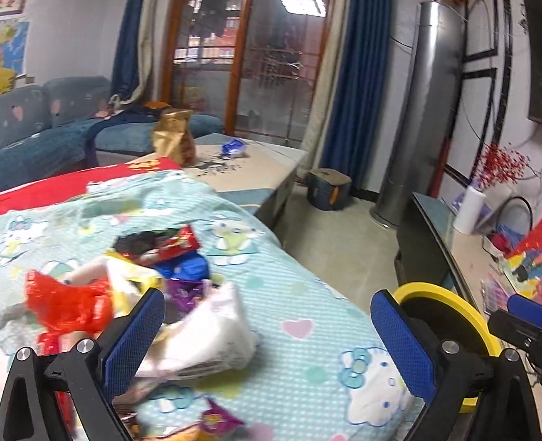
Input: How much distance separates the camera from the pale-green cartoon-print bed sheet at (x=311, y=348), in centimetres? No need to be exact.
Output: around 23 centimetres
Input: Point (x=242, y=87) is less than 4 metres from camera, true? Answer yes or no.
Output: yes
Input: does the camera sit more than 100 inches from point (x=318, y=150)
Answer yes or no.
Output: no
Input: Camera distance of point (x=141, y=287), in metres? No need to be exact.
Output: around 0.20 metres
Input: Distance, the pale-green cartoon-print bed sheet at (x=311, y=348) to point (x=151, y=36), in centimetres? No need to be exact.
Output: around 299 centimetres
